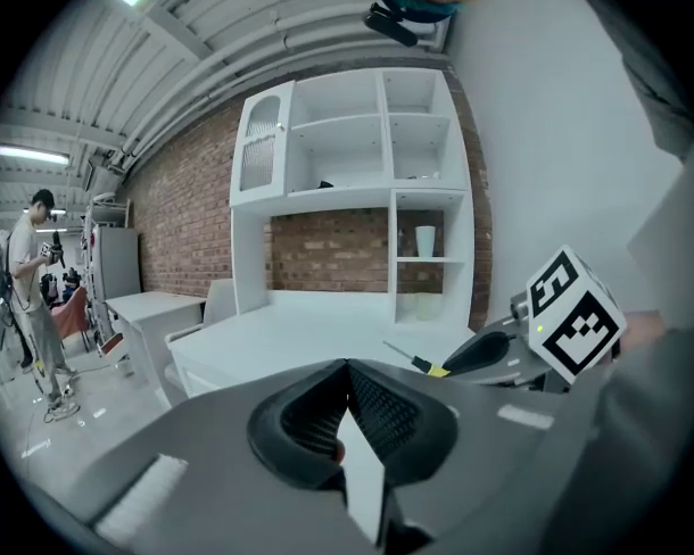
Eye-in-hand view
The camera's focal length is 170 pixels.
How far does the screwdriver @ (423, 364) sit from pixel (294, 198) (mm)? Roughly is fine.
717 mm

Which is at less depth: pixel (192, 297) or the screwdriver @ (423, 364)?
the screwdriver @ (423, 364)

Could you tell me how far apart pixel (277, 209) and pixel (192, 297) really are (mm)? Roughly is fine.
1097 mm

Give me the range from the camera to pixel (343, 319). Report lengths in mm. Roughly is fine.
713 mm

When you look at this picture and think about how far things are from the camera, which would you say is nearer, pixel (213, 276) or pixel (294, 198)?
pixel (294, 198)

Find the distance between pixel (213, 276) and pixel (452, 308). Report lengths in mm. Roughly is fine.
1563 mm

Estimate the camera's range to pixel (452, 308). Report lengths in mm. Roughly is fine.
666 mm

